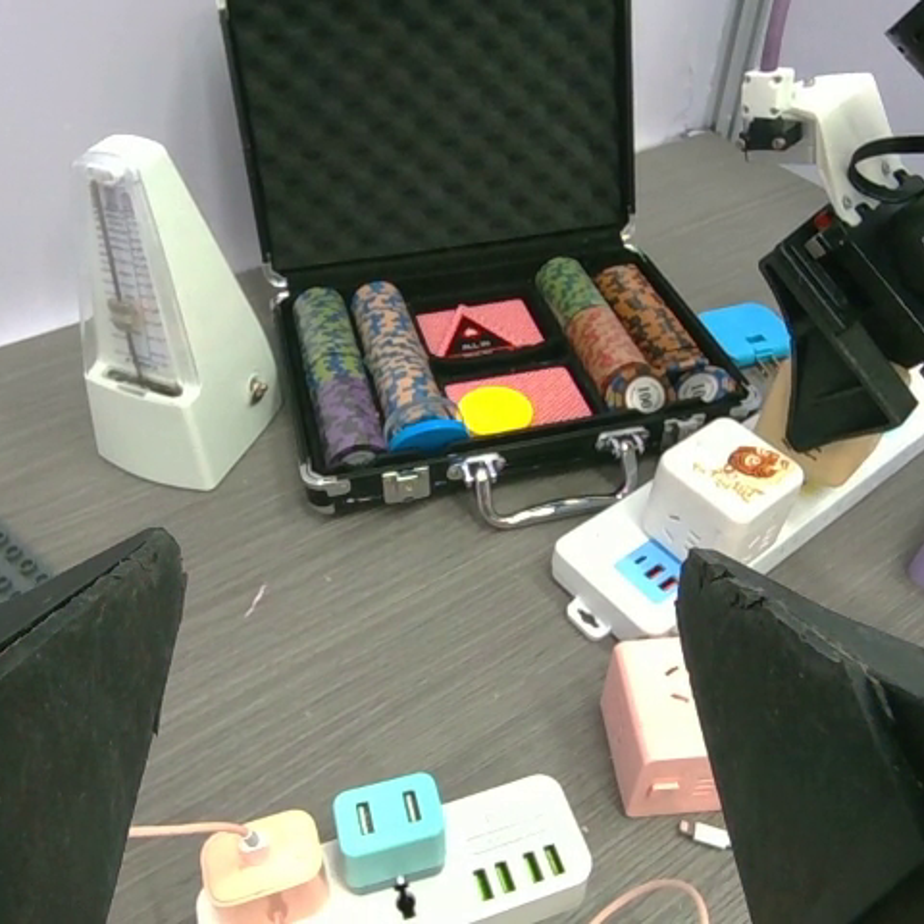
Operator: With respect to the TCP, which is closer, the plug @ (x=387, y=813) or the white power strip @ (x=511, y=880)?
Robot: Between the plug @ (x=387, y=813) and the white power strip @ (x=511, y=880), the end effector is closest to the plug.
